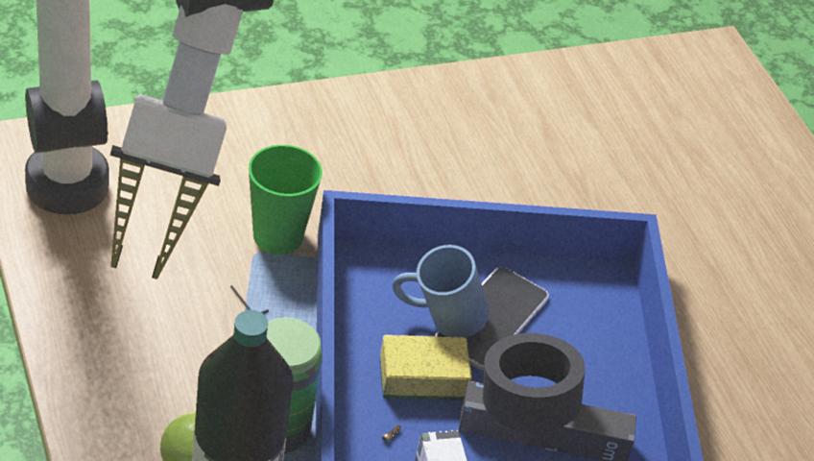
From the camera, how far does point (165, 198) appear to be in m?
2.03

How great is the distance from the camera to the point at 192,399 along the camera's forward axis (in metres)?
1.82

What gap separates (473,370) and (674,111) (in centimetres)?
56.6

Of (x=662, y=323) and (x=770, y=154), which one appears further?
(x=770, y=154)

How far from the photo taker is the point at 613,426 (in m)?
1.81

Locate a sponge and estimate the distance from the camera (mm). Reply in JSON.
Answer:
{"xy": [424, 368], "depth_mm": 1841}

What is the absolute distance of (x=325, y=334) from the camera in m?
1.81

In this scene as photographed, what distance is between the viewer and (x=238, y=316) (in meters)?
1.50

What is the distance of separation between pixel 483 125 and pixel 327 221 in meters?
0.35

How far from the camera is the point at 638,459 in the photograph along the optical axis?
1.84 meters

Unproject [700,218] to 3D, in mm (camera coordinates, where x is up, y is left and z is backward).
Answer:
(15, -371, -2131)

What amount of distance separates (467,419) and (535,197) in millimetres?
398

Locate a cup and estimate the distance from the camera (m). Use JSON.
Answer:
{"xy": [280, 210], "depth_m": 1.924}

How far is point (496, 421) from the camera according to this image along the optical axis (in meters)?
1.81

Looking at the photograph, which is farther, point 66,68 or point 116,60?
point 116,60

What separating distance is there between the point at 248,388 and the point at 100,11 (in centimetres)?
196.9

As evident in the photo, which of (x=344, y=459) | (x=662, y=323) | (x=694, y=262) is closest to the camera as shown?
(x=344, y=459)

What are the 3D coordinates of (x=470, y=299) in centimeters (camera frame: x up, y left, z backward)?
(-7.6, -7.1, -186.1)

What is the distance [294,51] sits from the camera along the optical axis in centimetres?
333.1
